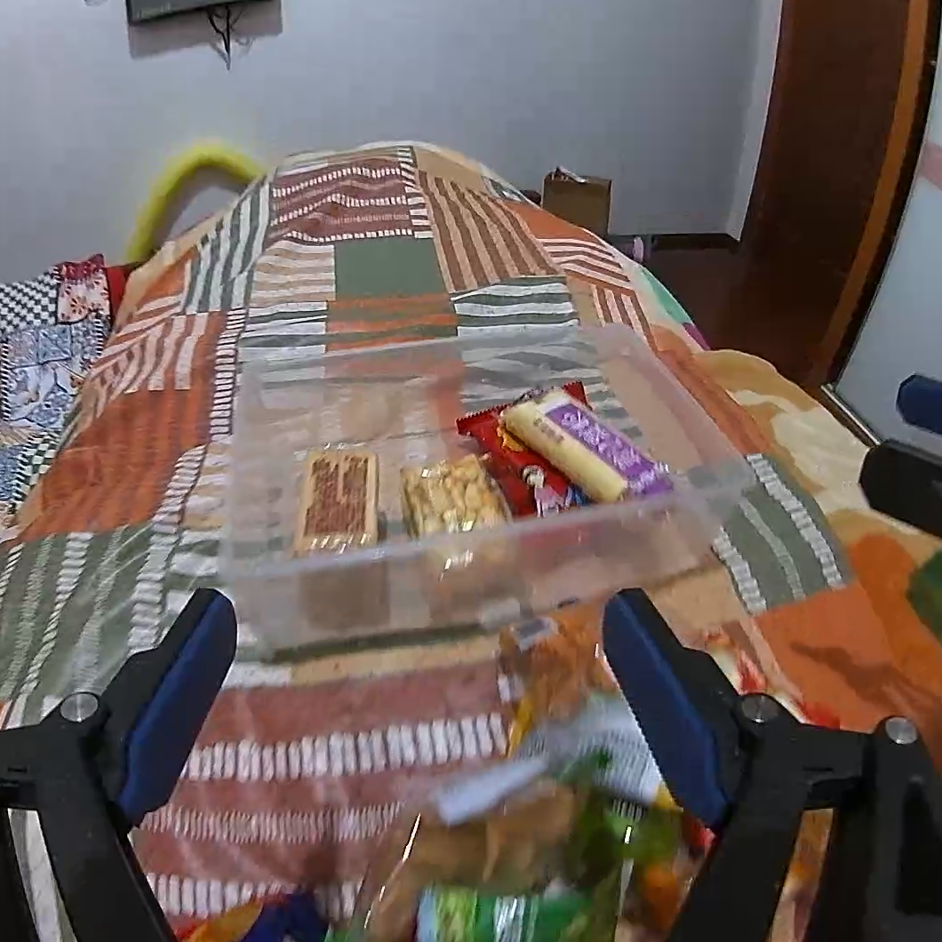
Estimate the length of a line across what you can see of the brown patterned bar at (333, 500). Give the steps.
Real size: about 3.8 cm
Edges: (299, 500), (378, 500)
Apparent size = 378 - 299 = 79 px
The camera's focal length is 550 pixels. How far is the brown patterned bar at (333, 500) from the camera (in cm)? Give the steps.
Depth = focal length * real size / apparent size = 550 * 3.8 / 79 = 26.5 cm
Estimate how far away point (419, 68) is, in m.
1.297
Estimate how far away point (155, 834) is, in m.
0.179
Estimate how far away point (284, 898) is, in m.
0.163
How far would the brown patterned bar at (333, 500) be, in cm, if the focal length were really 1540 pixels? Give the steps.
Depth = focal length * real size / apparent size = 1540 * 3.8 / 79 = 74.1 cm
